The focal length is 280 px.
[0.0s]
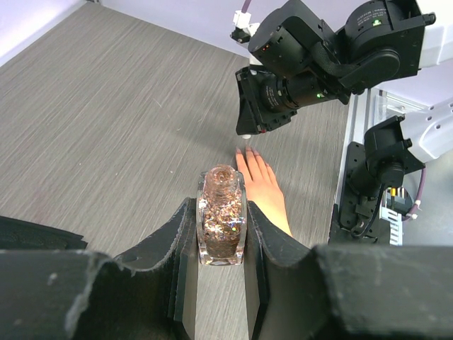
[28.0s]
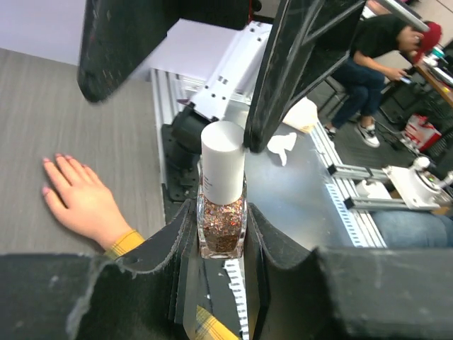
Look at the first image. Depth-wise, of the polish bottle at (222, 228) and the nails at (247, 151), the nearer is the polish bottle.
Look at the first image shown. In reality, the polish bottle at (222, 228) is 19mm wide.
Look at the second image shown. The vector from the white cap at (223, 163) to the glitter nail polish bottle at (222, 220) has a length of 29mm.
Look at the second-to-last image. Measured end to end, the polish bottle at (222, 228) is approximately 44mm.
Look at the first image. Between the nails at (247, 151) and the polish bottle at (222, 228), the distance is 412mm.
